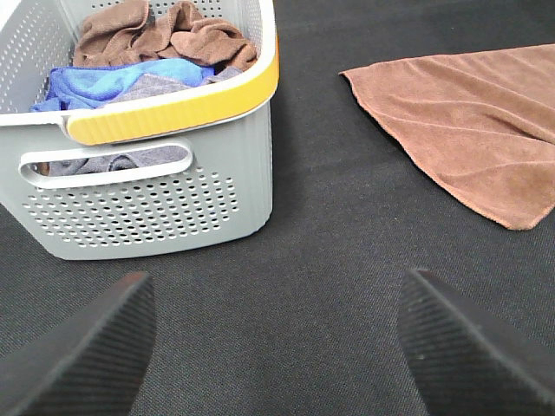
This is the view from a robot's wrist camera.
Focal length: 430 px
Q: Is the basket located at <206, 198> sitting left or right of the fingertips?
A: Left
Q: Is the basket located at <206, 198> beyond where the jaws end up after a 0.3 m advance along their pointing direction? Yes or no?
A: No
